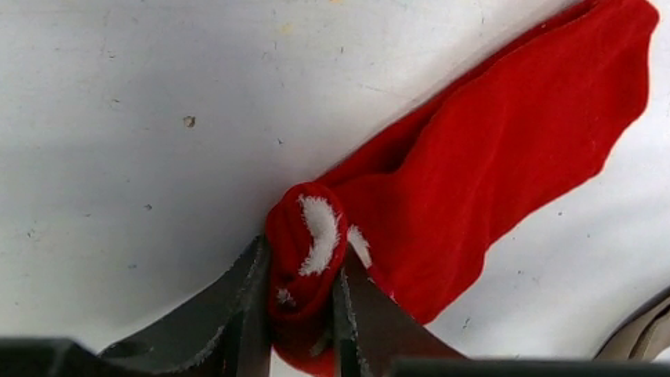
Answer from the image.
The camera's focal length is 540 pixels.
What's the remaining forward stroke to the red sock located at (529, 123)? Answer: 4.7 centimeters forward.
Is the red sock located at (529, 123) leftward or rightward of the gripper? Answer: Right!
